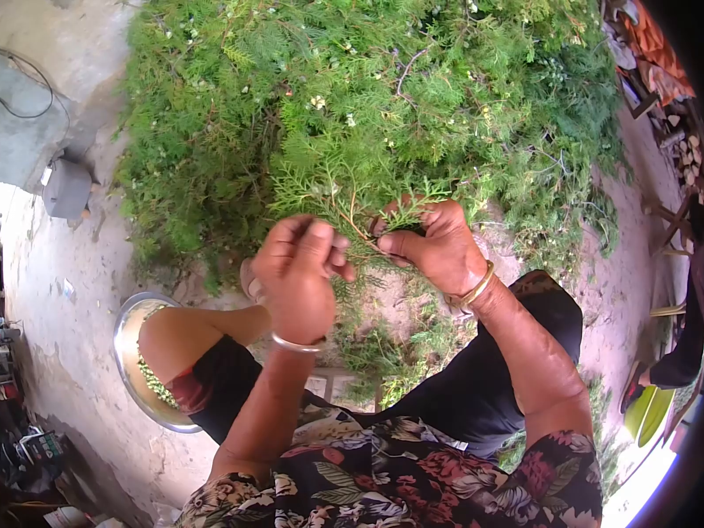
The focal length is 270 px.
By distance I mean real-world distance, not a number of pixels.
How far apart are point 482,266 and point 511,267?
0.580m

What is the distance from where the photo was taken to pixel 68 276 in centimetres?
86.0

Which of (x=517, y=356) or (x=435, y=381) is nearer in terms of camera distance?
(x=517, y=356)

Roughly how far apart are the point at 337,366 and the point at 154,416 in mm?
633

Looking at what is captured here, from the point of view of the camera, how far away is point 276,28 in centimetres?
36.3

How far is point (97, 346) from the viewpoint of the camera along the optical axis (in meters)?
0.802

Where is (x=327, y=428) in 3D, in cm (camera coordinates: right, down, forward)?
(-2.7, 23.3, 33.2)

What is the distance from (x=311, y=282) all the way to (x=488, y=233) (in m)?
0.643

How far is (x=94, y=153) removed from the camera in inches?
33.08

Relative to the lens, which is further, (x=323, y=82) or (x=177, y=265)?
(x=177, y=265)

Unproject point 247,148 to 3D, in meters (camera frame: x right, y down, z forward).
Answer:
(-0.245, -0.278, 0.573)

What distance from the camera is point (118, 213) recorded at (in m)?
0.831

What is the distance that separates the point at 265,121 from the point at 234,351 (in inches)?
18.95

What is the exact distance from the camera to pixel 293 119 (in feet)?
1.626

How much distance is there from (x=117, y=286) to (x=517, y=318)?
49.85 inches

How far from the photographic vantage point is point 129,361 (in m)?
0.664

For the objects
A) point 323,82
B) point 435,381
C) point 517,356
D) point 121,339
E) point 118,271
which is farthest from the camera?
point 118,271

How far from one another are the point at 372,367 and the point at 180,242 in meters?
0.643

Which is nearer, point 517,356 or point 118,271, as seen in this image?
point 517,356

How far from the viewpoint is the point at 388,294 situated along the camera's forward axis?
71.8cm

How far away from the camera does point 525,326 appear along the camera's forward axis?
22.0cm

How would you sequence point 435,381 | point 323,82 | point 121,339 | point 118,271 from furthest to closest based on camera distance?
point 118,271
point 121,339
point 323,82
point 435,381

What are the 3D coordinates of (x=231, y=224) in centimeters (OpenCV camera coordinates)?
(-36.6, -12.0, 76.7)
